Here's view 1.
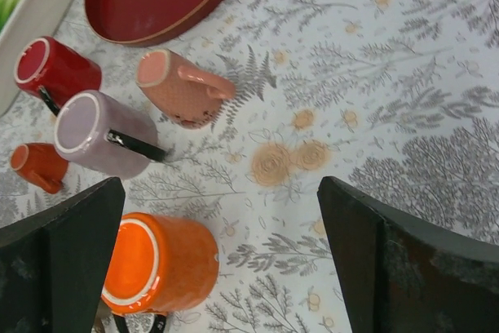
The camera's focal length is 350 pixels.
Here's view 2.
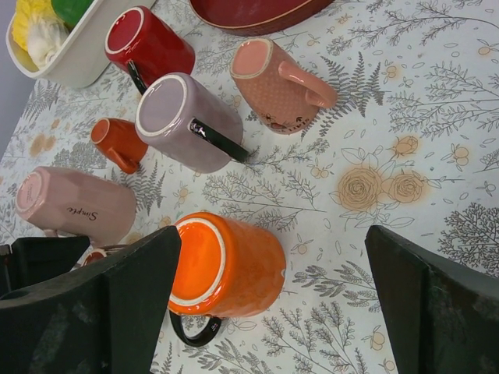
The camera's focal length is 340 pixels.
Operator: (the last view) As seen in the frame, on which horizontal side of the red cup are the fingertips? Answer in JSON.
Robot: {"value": "right"}
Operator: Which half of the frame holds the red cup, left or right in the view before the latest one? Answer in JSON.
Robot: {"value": "left"}
